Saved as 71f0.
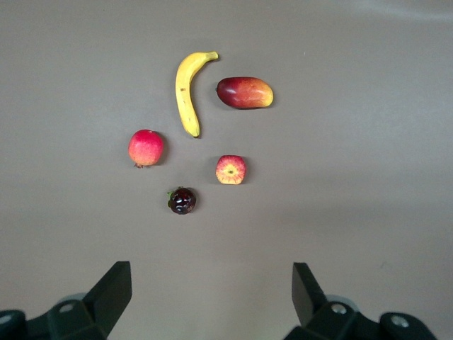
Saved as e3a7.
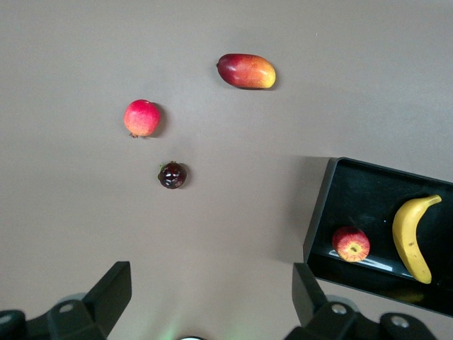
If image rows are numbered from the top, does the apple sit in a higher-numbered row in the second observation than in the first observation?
Yes
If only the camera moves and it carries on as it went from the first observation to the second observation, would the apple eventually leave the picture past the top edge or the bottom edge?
The bottom edge
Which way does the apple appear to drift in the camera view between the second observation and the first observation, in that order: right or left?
Left
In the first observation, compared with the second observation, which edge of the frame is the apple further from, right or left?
Right
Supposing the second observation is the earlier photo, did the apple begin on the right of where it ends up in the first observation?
Yes
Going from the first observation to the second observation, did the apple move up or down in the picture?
Down
